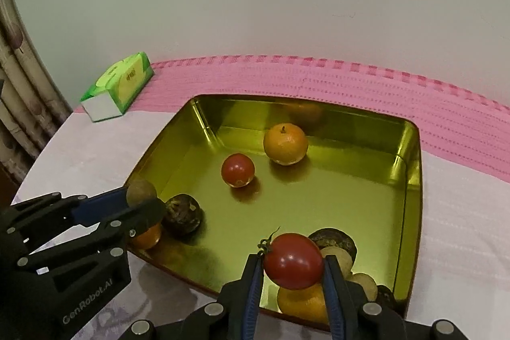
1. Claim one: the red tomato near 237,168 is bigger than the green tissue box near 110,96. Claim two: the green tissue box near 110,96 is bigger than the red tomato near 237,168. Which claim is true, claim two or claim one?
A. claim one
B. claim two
B
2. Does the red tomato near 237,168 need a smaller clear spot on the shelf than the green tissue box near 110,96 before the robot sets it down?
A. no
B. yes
B
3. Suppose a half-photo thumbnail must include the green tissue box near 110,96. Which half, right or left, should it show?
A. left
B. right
A
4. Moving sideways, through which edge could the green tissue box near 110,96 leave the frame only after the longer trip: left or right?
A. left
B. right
B
